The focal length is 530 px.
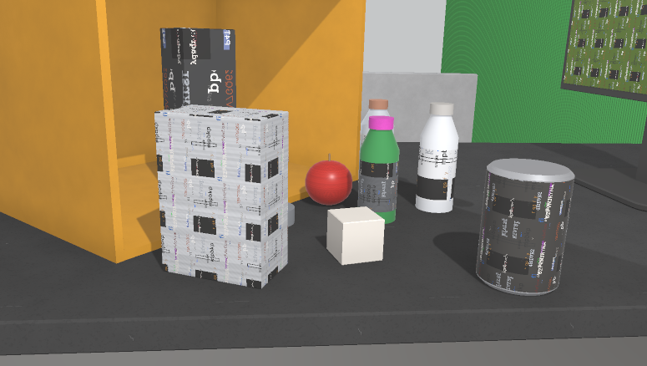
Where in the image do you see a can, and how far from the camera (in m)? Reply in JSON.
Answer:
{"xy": [523, 226], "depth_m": 0.457}

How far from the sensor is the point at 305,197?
2.470 ft

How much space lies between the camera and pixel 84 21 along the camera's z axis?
1.551 ft

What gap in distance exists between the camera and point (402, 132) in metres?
2.137

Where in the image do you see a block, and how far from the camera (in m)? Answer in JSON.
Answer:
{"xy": [355, 235], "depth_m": 0.525}

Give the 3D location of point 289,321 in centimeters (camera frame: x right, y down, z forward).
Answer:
(-2.8, 11.2, 43.3)

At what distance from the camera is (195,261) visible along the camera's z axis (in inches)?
19.27

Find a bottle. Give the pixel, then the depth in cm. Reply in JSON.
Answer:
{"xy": [437, 160], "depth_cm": 68.3}

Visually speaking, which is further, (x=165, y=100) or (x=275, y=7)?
(x=275, y=7)

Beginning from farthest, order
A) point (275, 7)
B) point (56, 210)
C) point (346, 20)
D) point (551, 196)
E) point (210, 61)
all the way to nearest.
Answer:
point (275, 7)
point (346, 20)
point (210, 61)
point (56, 210)
point (551, 196)

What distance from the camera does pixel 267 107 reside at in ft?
3.058

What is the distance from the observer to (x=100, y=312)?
42.8 centimetres

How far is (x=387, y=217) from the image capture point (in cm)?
65.3

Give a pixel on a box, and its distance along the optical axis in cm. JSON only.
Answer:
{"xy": [223, 192], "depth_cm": 46.2}

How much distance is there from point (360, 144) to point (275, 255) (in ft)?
1.269

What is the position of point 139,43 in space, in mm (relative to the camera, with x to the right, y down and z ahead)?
(-293, -222, 846)

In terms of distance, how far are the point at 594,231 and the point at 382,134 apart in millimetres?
281

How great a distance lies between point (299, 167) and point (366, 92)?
1.252m

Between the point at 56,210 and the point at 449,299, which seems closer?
the point at 449,299

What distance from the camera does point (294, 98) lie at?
0.893 m

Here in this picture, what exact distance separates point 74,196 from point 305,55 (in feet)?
1.468
